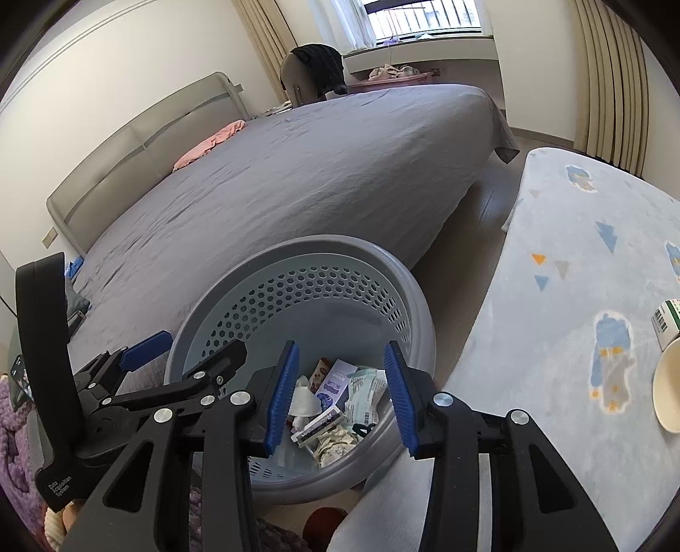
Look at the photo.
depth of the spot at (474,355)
Looks like 16.4 cm.
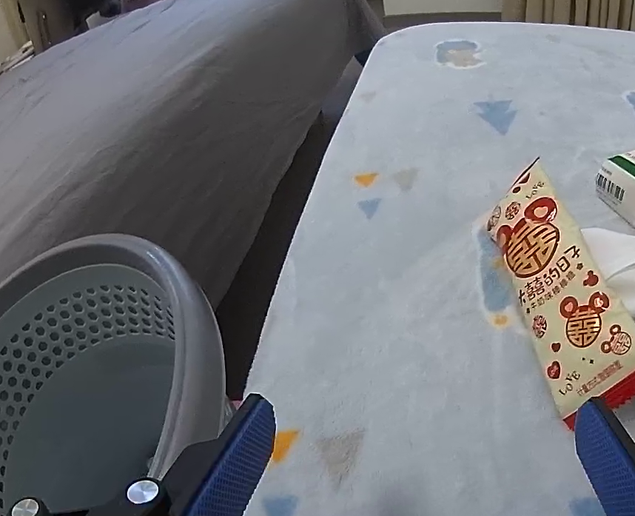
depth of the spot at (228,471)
Looks like 8.9 cm.
